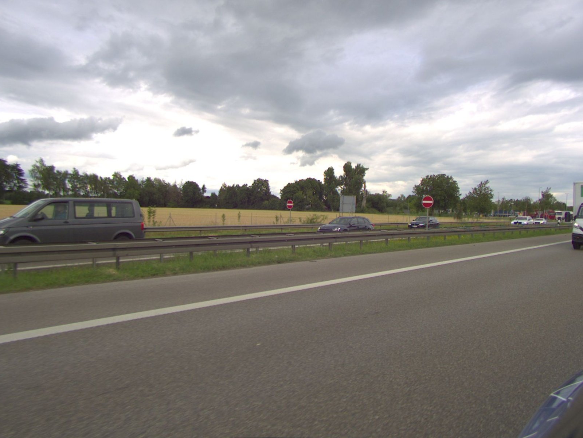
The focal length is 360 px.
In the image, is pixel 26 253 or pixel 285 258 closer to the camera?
pixel 26 253

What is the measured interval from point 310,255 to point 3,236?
9440 mm

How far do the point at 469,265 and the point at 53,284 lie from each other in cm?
1090

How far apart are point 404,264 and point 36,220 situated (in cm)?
1125

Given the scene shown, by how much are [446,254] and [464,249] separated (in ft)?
8.93

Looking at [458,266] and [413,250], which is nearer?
[458,266]

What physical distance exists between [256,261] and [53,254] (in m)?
5.10

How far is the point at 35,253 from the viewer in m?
7.13

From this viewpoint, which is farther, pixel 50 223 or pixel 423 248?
pixel 423 248

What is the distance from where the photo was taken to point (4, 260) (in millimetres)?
6700

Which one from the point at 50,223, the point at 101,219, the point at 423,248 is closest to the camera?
the point at 50,223

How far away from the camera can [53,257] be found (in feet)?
23.9

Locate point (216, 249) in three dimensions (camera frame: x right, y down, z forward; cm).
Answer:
(-211, 81, 1010)

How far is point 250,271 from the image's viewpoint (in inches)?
365

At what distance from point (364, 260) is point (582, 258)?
327 inches

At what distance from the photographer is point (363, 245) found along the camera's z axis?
17.4m

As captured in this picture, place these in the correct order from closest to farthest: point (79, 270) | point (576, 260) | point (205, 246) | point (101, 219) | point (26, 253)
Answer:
point (26, 253), point (79, 270), point (205, 246), point (101, 219), point (576, 260)

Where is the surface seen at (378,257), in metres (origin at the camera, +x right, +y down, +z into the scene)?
(3.01, 1.26, 12.72)

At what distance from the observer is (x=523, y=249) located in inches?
650

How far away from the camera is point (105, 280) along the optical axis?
24.8ft

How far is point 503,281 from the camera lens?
855 cm

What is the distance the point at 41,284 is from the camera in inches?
266

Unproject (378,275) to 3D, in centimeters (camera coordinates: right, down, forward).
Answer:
(214, 133, 908)
